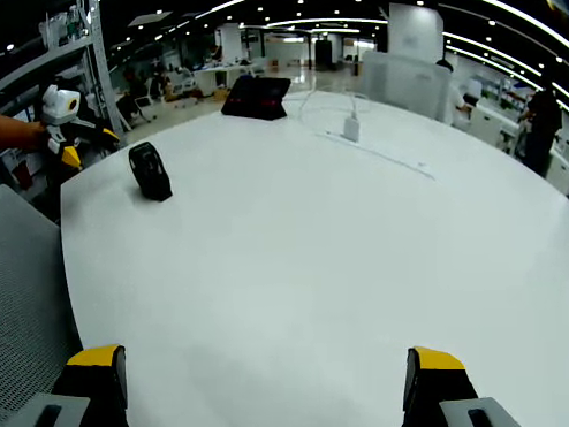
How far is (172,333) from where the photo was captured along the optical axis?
184 mm

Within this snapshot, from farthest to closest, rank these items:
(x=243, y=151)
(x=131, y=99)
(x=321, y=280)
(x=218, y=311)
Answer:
(x=131, y=99) → (x=243, y=151) → (x=321, y=280) → (x=218, y=311)

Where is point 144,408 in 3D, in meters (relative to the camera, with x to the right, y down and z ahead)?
(-0.110, 0.155, 0.124)

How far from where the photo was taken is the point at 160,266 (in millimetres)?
246

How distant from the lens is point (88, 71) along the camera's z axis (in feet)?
3.338

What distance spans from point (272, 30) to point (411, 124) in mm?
5891

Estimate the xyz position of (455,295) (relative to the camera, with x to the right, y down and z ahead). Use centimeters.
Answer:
(18.9, 8.4, 20.8)

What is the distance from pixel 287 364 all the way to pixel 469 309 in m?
0.200

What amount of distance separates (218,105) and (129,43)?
326.2 cm

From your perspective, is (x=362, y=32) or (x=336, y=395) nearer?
(x=336, y=395)

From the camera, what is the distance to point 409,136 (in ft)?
1.865

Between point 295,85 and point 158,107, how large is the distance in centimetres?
258.8

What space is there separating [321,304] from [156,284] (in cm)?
17.2

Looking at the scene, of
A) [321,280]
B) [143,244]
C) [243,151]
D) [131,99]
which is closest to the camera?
[321,280]

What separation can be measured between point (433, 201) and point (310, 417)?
1.135ft

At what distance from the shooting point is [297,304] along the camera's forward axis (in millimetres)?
212

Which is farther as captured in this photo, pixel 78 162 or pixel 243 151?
pixel 243 151

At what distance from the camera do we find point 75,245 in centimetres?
27.2

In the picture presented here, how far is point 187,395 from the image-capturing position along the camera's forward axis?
0.459 feet

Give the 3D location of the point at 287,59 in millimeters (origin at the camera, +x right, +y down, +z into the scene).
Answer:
(136, -3717, 5024)

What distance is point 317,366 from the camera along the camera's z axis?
0.541ft

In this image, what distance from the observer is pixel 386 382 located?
0.487 ft

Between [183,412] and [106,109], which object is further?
[106,109]
